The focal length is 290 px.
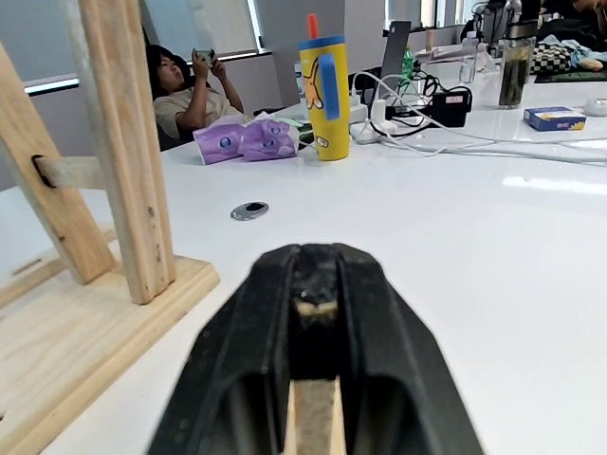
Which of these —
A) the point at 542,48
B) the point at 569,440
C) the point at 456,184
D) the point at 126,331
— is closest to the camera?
the point at 569,440

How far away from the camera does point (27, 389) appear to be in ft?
0.621

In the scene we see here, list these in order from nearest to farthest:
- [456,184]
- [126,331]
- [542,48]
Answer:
[126,331]
[456,184]
[542,48]

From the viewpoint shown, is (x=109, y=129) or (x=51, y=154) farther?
(x=51, y=154)

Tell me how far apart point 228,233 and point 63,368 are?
0.219 m

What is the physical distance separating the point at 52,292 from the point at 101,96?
226 millimetres

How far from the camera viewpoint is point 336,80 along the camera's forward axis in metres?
0.467

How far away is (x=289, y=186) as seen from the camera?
0.497m

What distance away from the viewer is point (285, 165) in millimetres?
602

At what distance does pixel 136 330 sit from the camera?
221 millimetres

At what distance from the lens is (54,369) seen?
7.89 inches

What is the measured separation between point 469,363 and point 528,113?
0.635 meters

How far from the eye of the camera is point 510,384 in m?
0.173

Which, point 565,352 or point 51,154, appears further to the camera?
point 51,154

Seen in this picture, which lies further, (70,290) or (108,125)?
(70,290)

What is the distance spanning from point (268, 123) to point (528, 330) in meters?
0.591

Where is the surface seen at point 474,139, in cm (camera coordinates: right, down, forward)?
(32.5, -19.8, 56.0)

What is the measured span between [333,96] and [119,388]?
0.473 meters

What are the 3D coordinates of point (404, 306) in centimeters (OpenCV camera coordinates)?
(2.3, 1.6, 6.9)

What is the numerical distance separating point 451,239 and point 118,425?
1.057 feet

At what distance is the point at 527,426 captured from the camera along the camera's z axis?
15.3 centimetres

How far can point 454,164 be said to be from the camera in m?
0.477

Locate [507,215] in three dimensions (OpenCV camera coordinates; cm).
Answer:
(22.7, -3.0, 32.6)
